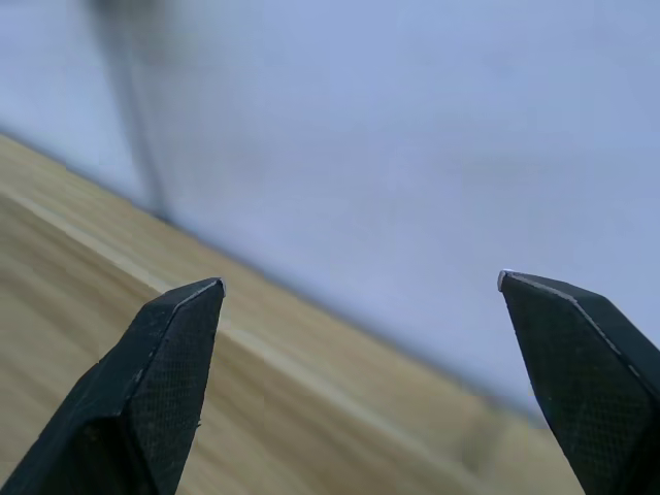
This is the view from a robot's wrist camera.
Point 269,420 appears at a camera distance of 21.9cm.
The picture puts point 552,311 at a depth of 8.0cm.
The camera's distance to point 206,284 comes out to 10.0cm.
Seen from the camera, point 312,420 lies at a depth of 22.1cm.
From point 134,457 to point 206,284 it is 4.6cm.
